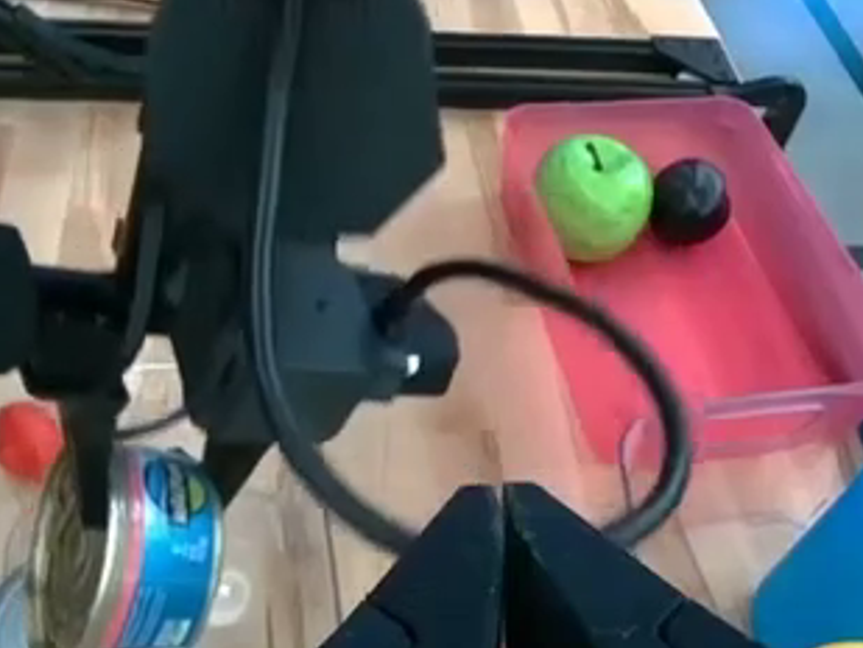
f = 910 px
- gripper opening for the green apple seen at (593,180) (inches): 2.8
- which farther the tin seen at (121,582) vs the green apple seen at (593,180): green apple
